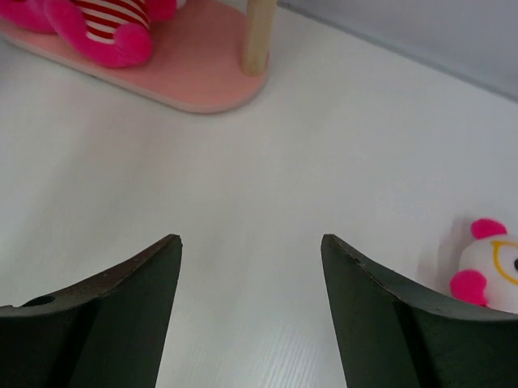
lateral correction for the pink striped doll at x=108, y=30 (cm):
left by 16.4
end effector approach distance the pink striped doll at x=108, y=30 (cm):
28.9
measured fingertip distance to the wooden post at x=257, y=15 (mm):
277
